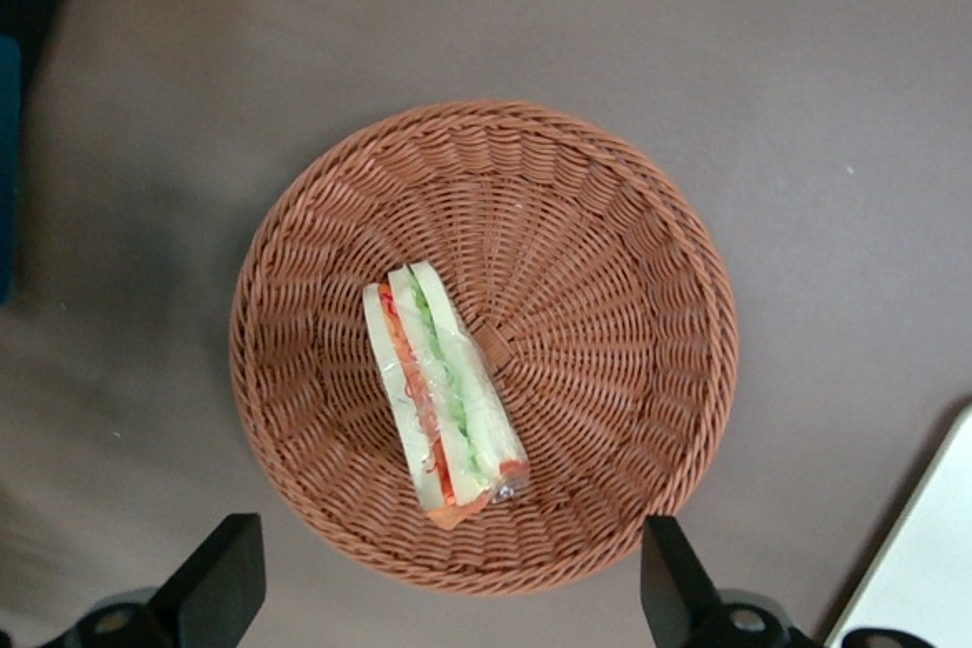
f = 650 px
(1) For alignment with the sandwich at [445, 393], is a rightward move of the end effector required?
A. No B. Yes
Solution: A.
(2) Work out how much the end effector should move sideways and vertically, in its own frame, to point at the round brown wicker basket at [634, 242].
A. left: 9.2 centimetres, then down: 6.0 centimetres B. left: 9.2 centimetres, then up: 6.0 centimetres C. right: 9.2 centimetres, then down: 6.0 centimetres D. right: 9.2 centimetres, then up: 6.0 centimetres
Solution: D.
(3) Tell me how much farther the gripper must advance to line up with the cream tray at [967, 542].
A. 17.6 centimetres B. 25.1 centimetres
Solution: B.
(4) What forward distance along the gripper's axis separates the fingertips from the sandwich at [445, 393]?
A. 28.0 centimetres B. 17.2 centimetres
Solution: B.
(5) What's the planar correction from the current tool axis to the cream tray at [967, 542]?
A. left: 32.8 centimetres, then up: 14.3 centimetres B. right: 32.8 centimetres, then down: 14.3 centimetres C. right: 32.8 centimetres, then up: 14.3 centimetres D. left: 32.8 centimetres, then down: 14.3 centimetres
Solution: B.
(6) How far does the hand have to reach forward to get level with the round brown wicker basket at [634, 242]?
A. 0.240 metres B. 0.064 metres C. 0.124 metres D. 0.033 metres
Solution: A.
